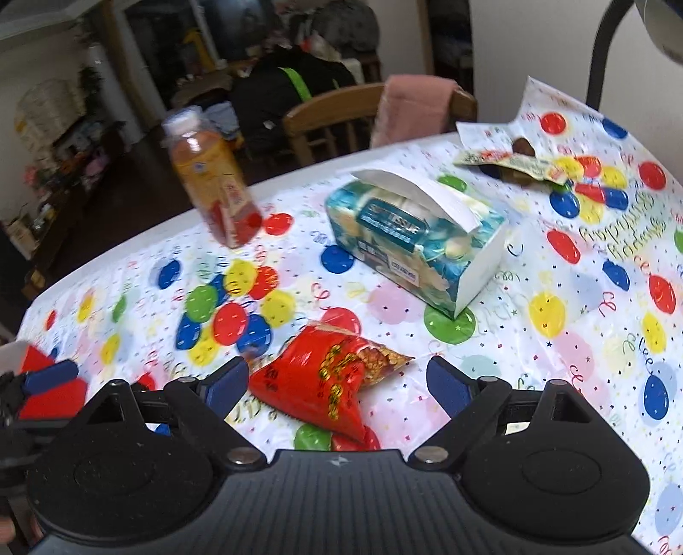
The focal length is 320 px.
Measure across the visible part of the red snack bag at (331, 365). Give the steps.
Real size: about 7.4 cm
Opposite edges: (306, 422), (347, 330)
Size in the image = sqrt((347 - 306)^2 + (422 - 330)^2) = 101 px
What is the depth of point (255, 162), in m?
2.02
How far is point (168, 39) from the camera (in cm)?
293.0
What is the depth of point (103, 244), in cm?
196.8
